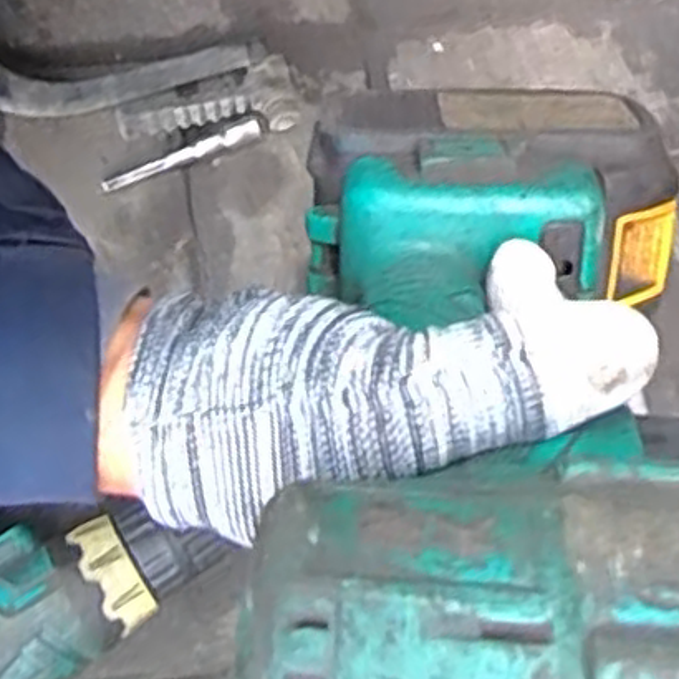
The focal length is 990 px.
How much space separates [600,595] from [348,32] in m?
0.427

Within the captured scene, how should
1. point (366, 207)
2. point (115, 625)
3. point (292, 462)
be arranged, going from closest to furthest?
point (292, 462), point (366, 207), point (115, 625)

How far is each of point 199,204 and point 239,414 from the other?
0.296 metres

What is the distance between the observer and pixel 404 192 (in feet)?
0.918

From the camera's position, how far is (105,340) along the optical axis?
0.227 m

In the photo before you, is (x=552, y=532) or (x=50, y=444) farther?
(x=50, y=444)

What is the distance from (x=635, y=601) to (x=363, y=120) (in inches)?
7.71

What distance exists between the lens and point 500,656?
148mm

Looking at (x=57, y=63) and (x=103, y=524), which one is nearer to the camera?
(x=103, y=524)

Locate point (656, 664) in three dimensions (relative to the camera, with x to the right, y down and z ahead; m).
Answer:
(0.042, 0.043, 0.140)

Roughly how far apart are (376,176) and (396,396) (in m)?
0.115

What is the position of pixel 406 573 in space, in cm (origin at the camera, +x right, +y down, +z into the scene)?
(1.0, 3.5, 15.4)

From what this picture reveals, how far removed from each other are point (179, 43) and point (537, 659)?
16.90 inches

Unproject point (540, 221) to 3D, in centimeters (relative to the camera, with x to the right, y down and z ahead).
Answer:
(5.6, -3.3, 27.8)

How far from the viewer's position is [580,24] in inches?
21.24

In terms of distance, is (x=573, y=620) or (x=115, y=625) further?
(x=115, y=625)

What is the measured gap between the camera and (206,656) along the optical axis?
16.83 inches

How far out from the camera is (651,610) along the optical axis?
0.147m

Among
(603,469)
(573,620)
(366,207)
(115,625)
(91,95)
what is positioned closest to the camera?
(573,620)

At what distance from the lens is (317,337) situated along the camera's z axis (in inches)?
7.92

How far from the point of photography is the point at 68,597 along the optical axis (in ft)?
1.234

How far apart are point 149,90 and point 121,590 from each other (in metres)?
0.246

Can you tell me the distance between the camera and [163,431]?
21.6 centimetres
